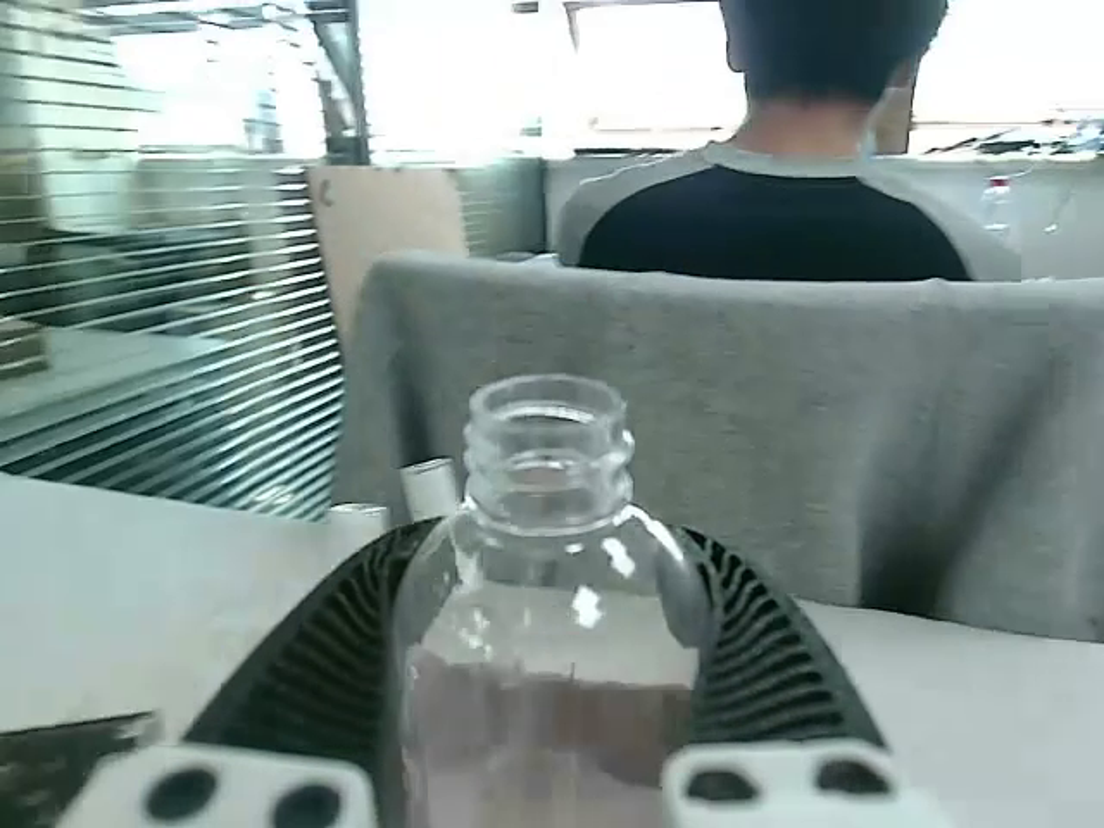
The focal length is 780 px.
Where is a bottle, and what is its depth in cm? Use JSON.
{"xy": [549, 620], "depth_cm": 9.9}
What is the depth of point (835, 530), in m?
0.436
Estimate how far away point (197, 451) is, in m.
1.070
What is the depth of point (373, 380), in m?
0.537
